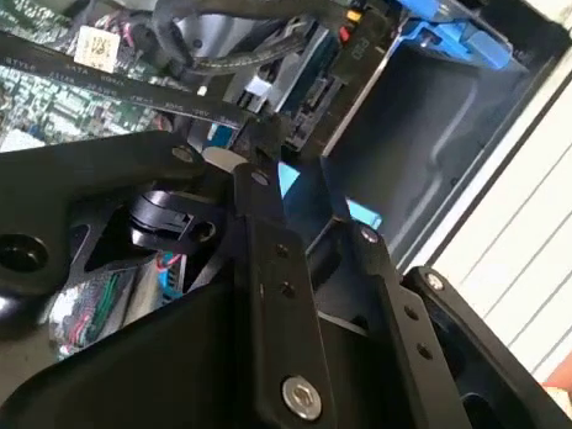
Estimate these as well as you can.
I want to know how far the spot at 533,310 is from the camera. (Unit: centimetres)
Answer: 41.4
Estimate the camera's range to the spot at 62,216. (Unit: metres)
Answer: 0.074
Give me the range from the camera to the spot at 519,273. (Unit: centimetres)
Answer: 39.5
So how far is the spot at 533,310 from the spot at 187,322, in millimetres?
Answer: 406
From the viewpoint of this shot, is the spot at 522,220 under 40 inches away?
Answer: Yep
